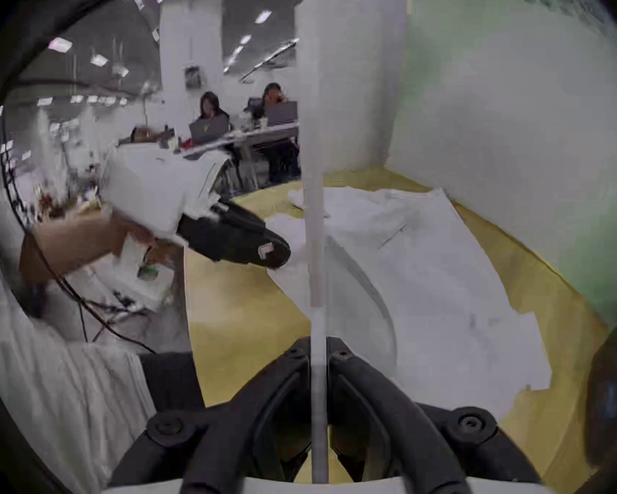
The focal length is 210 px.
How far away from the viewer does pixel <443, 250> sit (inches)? 13.6 in.
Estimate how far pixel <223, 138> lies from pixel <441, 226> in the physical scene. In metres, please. My estimate is 1.671 m.
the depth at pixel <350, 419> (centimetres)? 6.2 cm, roughly.
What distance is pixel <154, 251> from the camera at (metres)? It's roughly 0.207 m from the lens.
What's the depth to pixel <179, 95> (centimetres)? Around 224.8 cm.
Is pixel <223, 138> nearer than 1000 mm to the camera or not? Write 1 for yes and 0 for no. 0
